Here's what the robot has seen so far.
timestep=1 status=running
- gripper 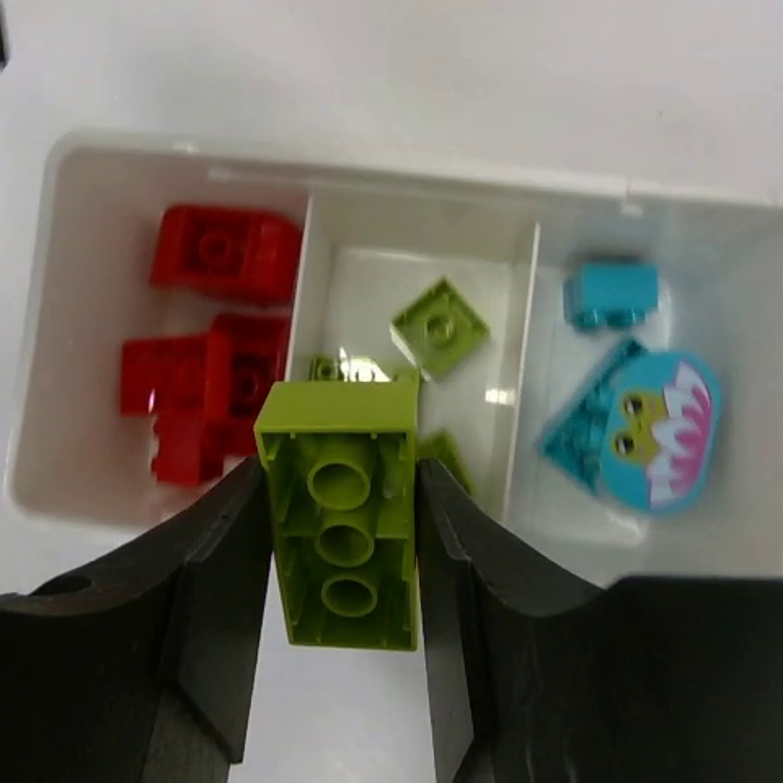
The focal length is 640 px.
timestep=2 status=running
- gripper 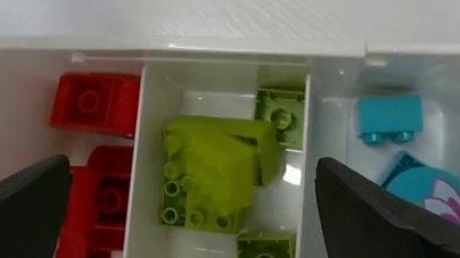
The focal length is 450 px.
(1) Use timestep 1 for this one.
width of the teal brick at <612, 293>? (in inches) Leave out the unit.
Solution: 1.6
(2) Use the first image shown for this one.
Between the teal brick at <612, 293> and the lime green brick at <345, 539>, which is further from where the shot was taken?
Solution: teal brick
